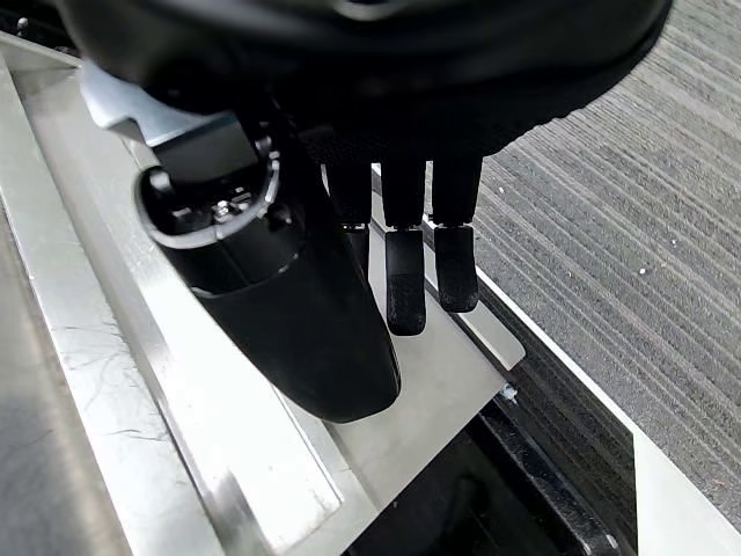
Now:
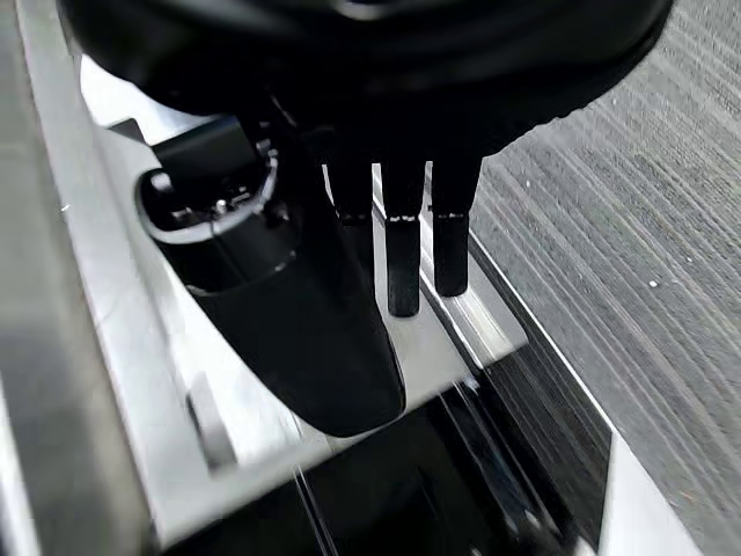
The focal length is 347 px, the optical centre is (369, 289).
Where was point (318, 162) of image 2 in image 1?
on the gripper
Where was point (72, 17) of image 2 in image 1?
on the gripper
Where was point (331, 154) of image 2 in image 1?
on the gripper
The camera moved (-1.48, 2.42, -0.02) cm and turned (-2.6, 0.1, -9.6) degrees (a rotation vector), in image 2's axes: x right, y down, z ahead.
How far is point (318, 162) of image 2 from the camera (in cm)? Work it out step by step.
Same point in image 1: it moves with the camera, so can't triangulate
Estimated depth ~ 7.6 cm
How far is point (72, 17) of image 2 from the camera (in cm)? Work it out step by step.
Same point in image 1: it moves with the camera, so can't triangulate
Estimated depth ~ 4.4 cm
